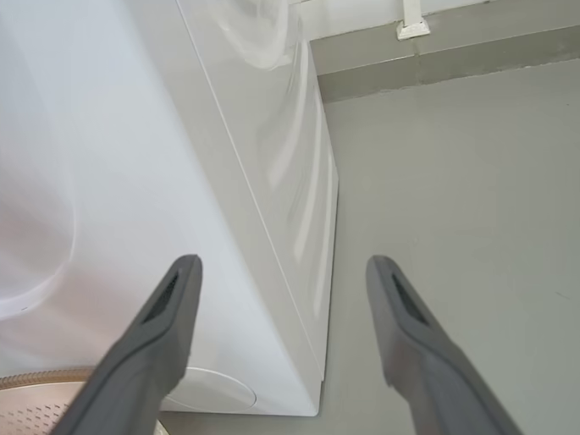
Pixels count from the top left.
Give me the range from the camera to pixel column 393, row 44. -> 93.0 cm.
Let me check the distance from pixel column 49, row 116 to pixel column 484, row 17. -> 99.3 cm.
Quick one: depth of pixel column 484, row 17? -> 93.0 cm.
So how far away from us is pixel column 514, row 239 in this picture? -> 54.7 cm.
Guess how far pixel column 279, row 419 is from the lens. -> 44.8 cm.
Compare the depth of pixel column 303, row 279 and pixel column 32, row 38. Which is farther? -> Pixel column 303, row 279.
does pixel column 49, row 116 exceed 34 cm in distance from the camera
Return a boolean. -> False
